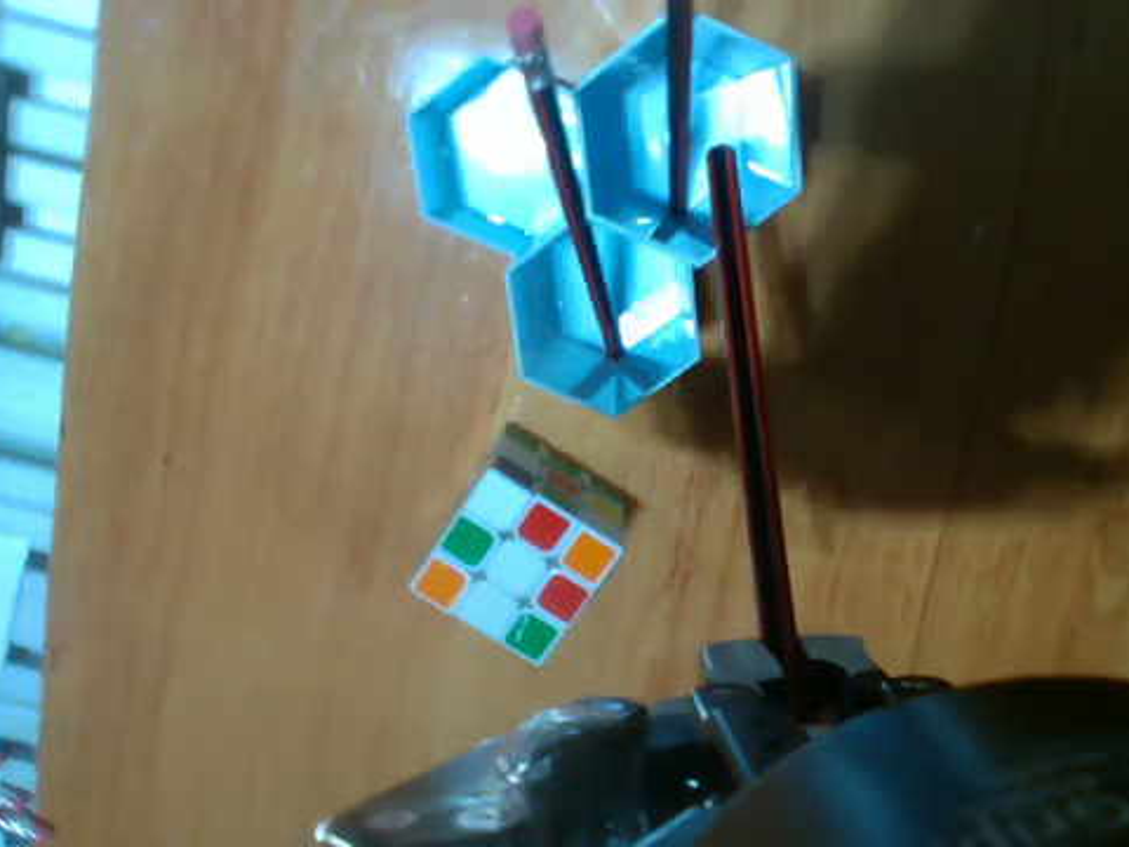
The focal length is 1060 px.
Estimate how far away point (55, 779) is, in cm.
47.2
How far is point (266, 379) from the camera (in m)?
0.409
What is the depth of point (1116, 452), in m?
0.411
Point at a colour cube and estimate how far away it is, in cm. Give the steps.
Location: (520, 563)
Edges: (480, 628), (579, 468)
Span in pixels = √((579 − 480)² + (628 − 468)²) = 188 px
Actual span ≈ 6.9 cm
Depth = focal length × actual span / span in pixels = 1060 × 6.9 / 188 = 38.9 cm
